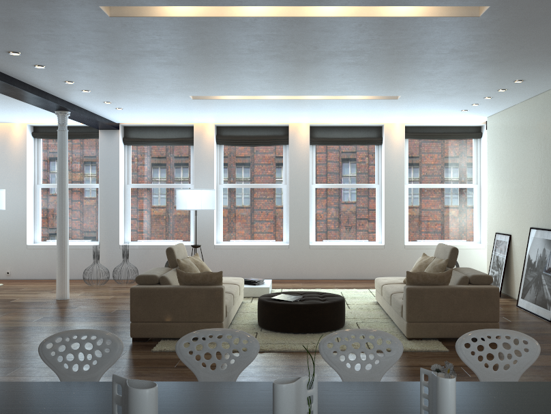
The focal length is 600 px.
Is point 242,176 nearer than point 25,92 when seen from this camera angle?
No

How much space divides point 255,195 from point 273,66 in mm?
5517

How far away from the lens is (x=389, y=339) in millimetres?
3103

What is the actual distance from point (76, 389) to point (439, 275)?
4.75 m

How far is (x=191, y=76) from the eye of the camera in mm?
7237

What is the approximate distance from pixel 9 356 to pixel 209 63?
3588 millimetres

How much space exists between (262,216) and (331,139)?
206 cm

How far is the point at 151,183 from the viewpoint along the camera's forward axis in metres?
12.1

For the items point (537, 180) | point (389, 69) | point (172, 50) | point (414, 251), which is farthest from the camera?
point (414, 251)

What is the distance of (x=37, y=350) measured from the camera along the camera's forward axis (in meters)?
6.20

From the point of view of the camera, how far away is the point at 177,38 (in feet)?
18.3

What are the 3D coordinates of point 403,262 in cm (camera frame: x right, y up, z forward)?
(247, -107, 1162)

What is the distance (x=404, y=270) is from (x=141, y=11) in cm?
809

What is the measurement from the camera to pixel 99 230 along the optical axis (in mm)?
11812

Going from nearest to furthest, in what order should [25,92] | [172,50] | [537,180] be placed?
1. [172,50]
2. [25,92]
3. [537,180]

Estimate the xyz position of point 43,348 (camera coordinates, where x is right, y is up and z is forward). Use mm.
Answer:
(-1176, -716, 3124)

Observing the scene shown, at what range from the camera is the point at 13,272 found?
11.9 m

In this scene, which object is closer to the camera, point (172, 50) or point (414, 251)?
point (172, 50)

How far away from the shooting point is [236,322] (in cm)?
750

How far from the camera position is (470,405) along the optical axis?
2263 mm

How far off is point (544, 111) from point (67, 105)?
684 cm

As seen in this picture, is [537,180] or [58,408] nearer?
[58,408]

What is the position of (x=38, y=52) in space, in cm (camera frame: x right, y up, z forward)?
(-238, 155, 616)
